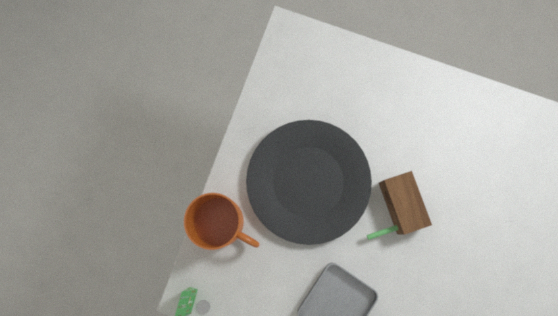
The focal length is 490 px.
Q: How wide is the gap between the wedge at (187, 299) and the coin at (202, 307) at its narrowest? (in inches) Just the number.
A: 0.2
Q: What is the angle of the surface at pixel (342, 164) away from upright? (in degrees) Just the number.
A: 71
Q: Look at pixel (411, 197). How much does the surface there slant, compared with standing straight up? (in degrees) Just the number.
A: 90
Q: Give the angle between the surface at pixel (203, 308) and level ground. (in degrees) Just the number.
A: 0
